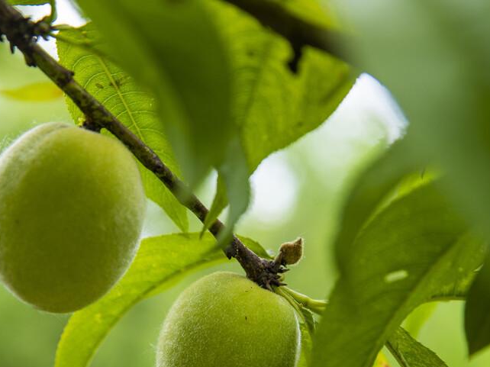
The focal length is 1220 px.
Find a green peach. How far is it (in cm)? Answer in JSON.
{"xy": [60, 216], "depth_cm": 27.6}
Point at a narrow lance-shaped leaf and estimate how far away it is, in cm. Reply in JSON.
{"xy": [381, 306], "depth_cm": 25.7}
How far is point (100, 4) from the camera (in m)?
0.200
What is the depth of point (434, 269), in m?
0.256
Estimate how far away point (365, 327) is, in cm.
25.6
